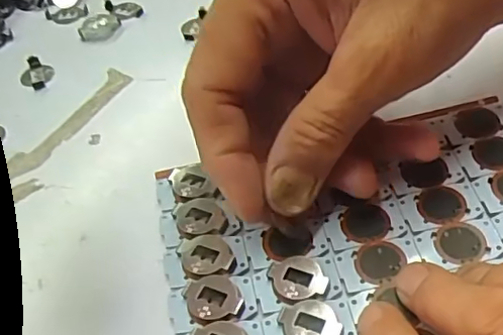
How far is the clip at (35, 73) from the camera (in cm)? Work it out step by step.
Edges: (37, 57), (25, 86)
Real span ≈ 1.6 cm
Apparent span = √((37 - 25)² + (86 - 57)²) = 31 px
Focal length ≈ 570 px
Depth = focal length × real span / apparent span = 570 × 1.6 / 31 = 29.4 cm
